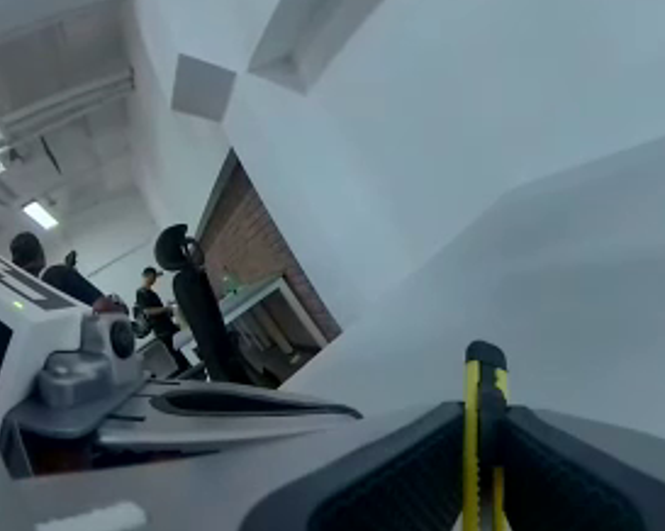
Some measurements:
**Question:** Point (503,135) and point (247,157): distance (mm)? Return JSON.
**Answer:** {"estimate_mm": 1105}

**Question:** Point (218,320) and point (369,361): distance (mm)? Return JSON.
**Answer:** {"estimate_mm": 1360}

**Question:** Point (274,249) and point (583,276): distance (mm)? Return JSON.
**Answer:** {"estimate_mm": 2398}

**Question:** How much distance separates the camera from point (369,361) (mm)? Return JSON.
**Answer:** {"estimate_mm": 432}

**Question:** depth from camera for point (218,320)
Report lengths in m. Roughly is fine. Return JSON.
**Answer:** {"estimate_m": 1.68}

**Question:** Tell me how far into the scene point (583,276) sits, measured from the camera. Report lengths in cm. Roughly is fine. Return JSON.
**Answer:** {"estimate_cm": 28}

